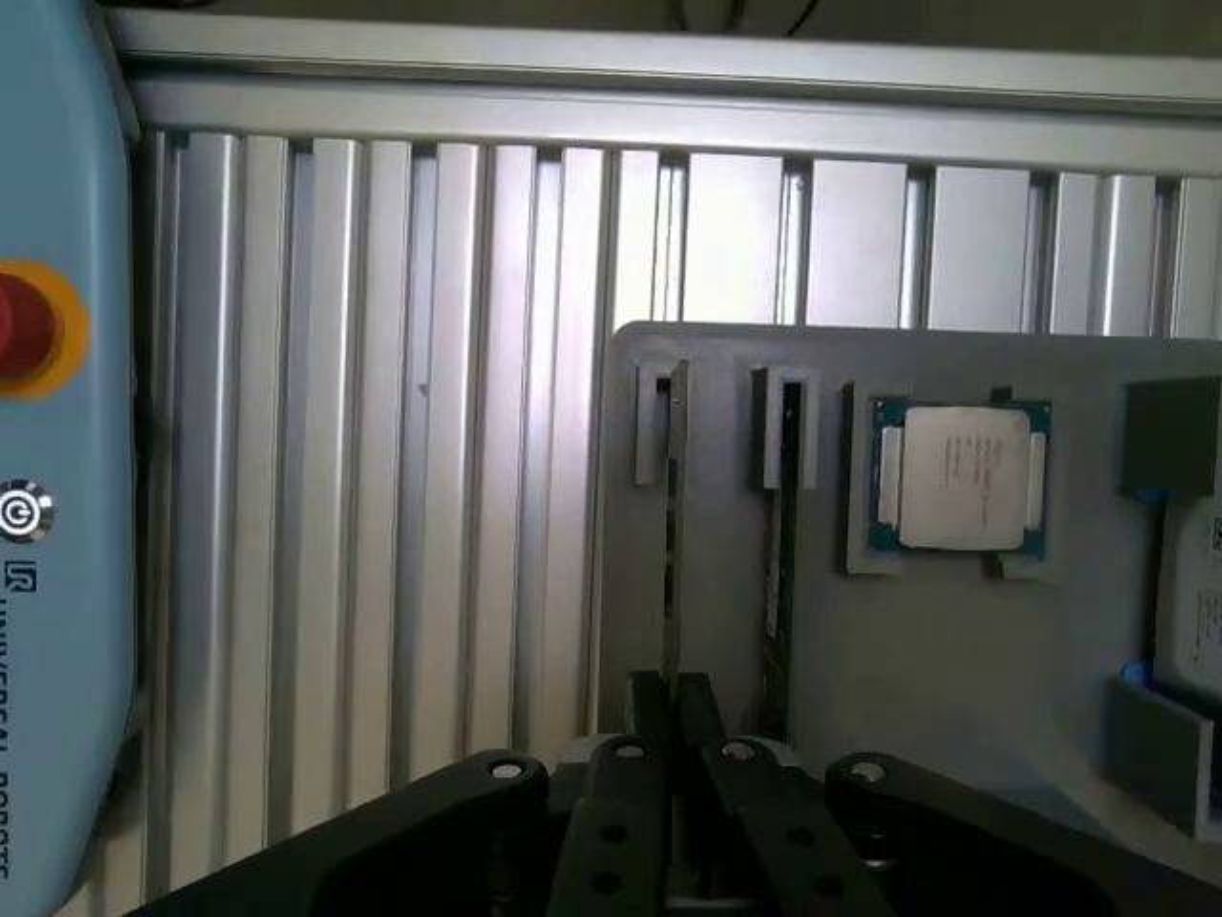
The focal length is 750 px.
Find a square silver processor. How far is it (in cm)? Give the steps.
Position in the image: (965, 467)
Edge pixels: (968, 548), (973, 407)
Apparent span = √((973 - 968)² + (548 - 407)²) = 141 px
True span ≈ 4.2 cm
Distance = focal length × true span / apparent span = 750 × 4.2 / 141 = 22.3 cm
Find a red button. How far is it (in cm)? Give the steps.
Position in the image: (27, 316)
Edge pixels: (28, 285), (28, 377)
Apparent span = 377 - 285 = 92 px
True span ≈ 2.4 cm
Distance = focal length × true span / apparent span = 750 × 2.4 / 92 = 19.6 cm
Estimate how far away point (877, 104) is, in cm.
24.0
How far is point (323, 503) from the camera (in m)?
0.244
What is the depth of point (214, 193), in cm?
24.1
